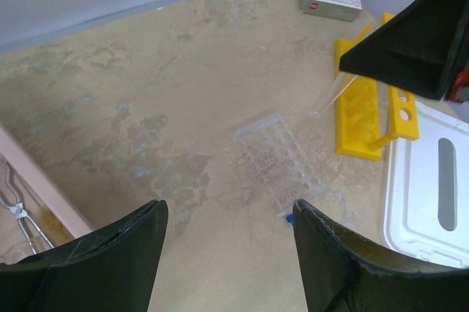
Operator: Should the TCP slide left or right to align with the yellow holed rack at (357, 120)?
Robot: The answer is right.
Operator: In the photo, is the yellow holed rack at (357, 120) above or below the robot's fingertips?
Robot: In the photo, the yellow holed rack at (357, 120) is above the robot's fingertips.
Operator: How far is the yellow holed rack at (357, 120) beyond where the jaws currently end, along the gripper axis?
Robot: About 280mm along the axis.
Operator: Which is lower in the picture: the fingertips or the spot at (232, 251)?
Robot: In the picture, the spot at (232, 251) appears lower than the fingertips.
